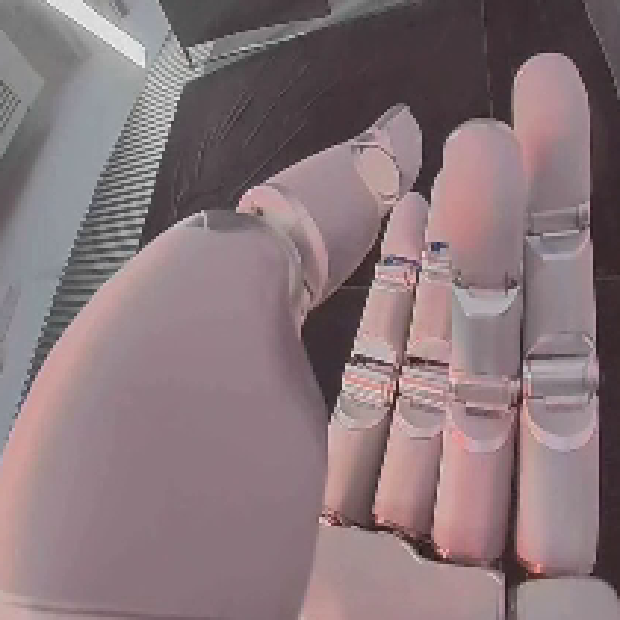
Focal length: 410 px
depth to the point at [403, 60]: 97.5 cm
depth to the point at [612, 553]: 49.8 cm
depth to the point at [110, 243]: 122.8 cm
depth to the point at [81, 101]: 185.0 cm
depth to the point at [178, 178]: 119.1 cm
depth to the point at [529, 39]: 83.3 cm
